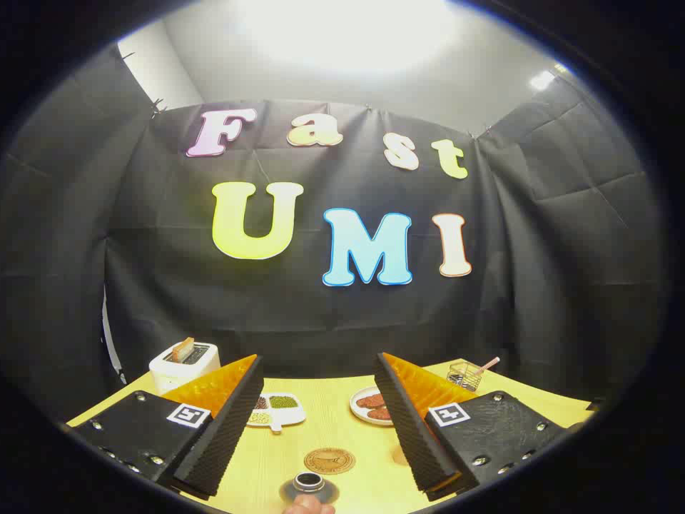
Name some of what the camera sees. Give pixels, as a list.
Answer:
- bottle [308, 487]
- coaster [330, 460]

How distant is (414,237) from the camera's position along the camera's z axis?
83.3 centimetres

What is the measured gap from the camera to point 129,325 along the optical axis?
51.1 cm

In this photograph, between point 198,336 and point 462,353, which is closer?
point 198,336

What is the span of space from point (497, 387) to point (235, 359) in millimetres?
823

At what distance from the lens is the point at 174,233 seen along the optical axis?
598mm

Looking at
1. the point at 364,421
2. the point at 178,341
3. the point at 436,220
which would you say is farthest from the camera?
the point at 436,220

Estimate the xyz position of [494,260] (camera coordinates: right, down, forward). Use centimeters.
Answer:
(69.1, 1.2, 90.3)

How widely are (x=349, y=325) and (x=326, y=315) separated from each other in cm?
8.5

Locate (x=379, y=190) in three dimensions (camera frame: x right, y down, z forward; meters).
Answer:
(0.137, -0.276, 0.818)

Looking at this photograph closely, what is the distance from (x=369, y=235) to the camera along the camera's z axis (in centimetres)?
78.0

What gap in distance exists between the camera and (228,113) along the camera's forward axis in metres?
0.72

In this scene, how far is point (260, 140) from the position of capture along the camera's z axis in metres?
0.74

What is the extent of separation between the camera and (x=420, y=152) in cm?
92.3

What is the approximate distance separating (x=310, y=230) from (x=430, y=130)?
2.970 ft

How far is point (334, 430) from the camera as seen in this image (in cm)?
36.0

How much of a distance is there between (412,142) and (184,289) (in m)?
1.13

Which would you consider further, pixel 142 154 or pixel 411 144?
pixel 411 144
